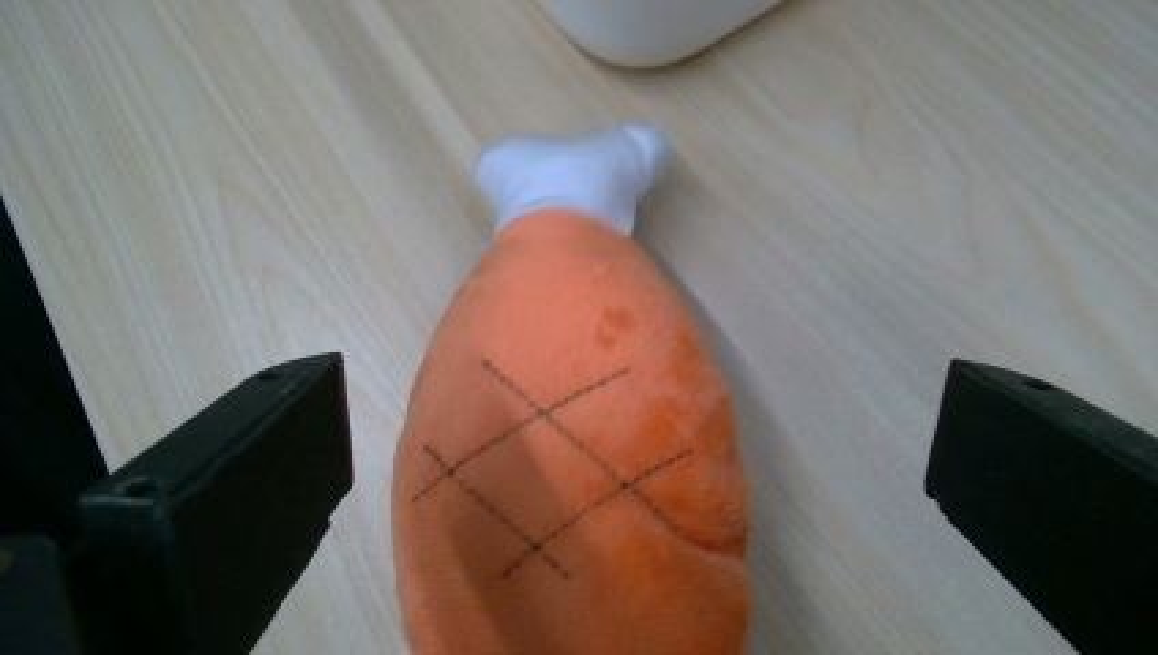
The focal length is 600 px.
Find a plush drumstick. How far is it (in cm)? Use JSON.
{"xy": [583, 451], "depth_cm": 11.5}
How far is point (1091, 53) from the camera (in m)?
0.180
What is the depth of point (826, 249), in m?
0.170
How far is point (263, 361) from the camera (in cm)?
18.0
